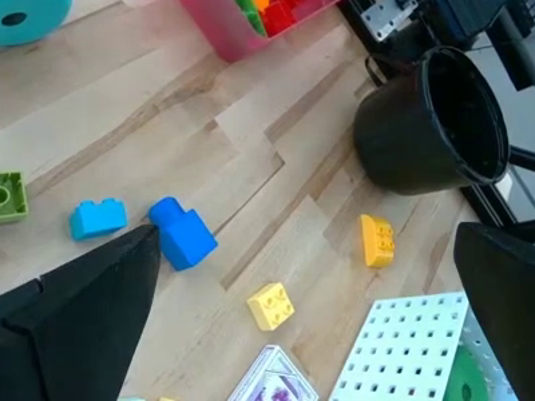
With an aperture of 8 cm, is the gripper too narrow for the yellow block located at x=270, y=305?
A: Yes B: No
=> B
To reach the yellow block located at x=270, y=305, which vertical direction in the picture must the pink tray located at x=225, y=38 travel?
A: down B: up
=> A
